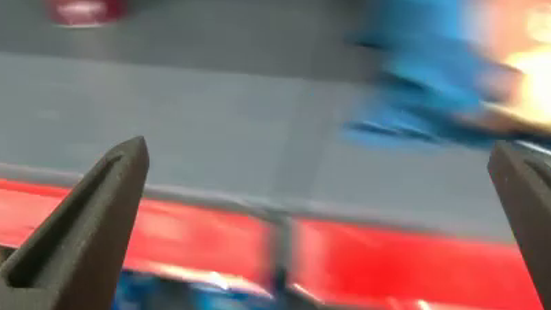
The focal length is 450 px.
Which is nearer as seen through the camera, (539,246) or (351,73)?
(539,246)

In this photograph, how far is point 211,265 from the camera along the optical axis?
10.26 inches

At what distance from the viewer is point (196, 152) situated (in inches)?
10.58

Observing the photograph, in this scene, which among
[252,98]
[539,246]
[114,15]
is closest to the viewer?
[539,246]

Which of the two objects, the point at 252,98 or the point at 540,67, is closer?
the point at 540,67

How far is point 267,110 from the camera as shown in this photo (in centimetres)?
29.7

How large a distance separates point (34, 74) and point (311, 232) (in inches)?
10.06

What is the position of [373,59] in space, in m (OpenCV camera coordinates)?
(0.073, -0.071, 0.332)

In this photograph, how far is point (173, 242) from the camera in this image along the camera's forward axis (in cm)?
25.9

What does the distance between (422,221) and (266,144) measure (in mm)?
102

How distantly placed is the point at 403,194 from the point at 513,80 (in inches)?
3.45

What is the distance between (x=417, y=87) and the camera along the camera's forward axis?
0.850 ft

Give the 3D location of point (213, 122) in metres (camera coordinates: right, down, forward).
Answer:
(-0.040, -0.021, 0.290)

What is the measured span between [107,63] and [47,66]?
4.8 centimetres

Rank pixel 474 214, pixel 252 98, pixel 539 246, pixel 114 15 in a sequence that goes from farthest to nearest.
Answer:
pixel 114 15 > pixel 252 98 > pixel 474 214 > pixel 539 246

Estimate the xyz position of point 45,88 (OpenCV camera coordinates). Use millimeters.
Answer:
(-168, -49, 333)

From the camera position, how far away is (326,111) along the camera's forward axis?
29.2cm

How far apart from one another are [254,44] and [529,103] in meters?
0.207

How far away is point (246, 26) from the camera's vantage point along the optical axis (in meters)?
0.387

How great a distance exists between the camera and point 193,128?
0.286 metres

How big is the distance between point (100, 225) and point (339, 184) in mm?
165

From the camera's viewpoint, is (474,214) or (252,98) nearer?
(474,214)

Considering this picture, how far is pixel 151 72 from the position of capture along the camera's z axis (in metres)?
0.341
